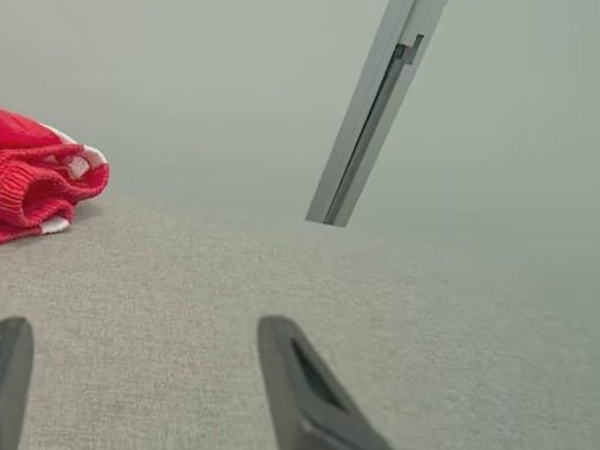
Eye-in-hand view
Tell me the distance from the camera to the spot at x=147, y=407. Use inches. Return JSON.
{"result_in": 8.9}
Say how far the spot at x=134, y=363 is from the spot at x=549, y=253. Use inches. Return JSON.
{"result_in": 33.8}
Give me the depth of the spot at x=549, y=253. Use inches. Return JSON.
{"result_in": 38.6}
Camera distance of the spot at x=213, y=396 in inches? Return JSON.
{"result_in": 9.7}
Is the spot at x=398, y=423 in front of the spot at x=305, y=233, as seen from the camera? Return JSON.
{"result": true}
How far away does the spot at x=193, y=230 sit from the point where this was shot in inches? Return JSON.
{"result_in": 15.9}
